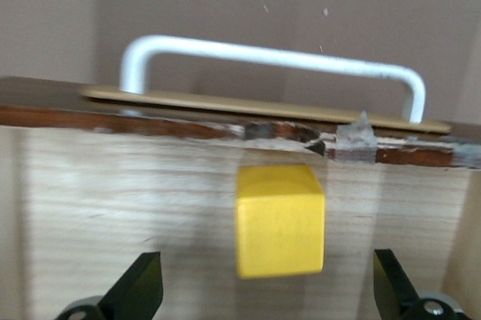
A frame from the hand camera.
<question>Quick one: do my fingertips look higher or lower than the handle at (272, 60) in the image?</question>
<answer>In the image, the fingertips appear lower than the handle at (272, 60).</answer>
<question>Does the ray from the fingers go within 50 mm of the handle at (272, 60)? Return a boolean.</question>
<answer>false</answer>
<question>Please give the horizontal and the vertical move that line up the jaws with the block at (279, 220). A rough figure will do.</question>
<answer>4 mm to the right and 9 mm up to line up with the block at (279, 220).</answer>
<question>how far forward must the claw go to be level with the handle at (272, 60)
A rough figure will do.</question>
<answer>It's 43 mm.</answer>
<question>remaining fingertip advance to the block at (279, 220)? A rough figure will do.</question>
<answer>Still 22 mm.</answer>
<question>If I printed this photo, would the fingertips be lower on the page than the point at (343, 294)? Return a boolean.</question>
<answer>False.</answer>
